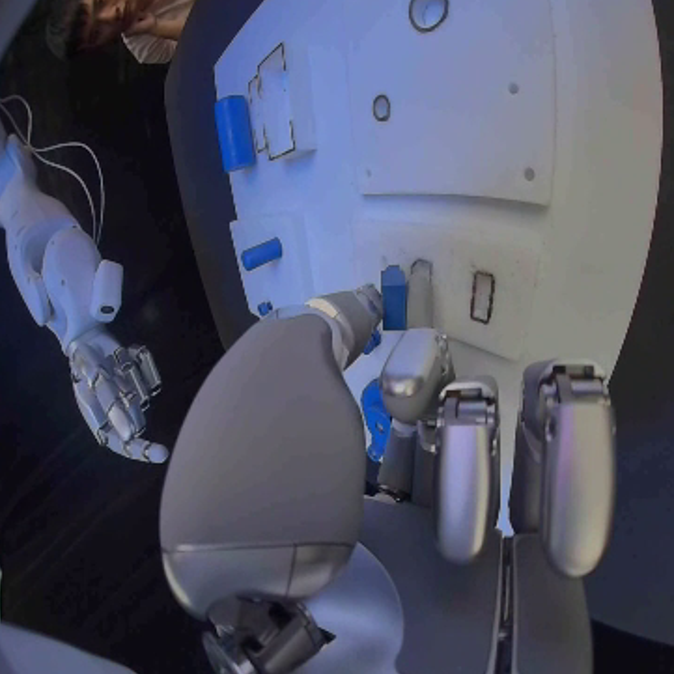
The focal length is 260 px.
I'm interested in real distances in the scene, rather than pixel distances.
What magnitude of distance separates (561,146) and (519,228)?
3.8 cm

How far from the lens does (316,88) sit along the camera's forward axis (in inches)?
5.84

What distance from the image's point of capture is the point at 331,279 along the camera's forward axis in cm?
20.5

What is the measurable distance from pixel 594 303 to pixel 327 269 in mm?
181

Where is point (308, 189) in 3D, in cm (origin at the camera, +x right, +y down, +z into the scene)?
(-2.3, -9.1, 18.6)

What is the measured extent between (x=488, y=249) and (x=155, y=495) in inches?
39.70

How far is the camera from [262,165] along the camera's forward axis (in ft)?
0.704

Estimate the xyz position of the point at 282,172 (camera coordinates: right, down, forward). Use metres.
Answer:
(-0.048, -0.111, 0.199)

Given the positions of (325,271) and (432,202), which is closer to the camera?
(432,202)

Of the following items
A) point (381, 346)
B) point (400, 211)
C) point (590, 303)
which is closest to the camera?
point (590, 303)

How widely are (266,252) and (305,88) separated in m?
0.109

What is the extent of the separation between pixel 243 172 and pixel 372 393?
0.715 feet

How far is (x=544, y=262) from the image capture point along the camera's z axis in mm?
96

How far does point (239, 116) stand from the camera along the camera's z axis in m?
0.188

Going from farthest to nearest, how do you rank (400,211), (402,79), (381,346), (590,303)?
1. (381,346)
2. (400,211)
3. (402,79)
4. (590,303)

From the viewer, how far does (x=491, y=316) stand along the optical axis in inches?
4.79

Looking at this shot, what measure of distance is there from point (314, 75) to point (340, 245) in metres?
0.103

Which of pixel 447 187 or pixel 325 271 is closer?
pixel 447 187

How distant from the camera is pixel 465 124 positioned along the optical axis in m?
0.095

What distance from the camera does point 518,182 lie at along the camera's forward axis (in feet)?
0.290

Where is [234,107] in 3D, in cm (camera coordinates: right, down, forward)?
(-9.5, -16.1, 18.4)

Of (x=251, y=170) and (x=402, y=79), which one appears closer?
(x=402, y=79)

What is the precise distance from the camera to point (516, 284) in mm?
107
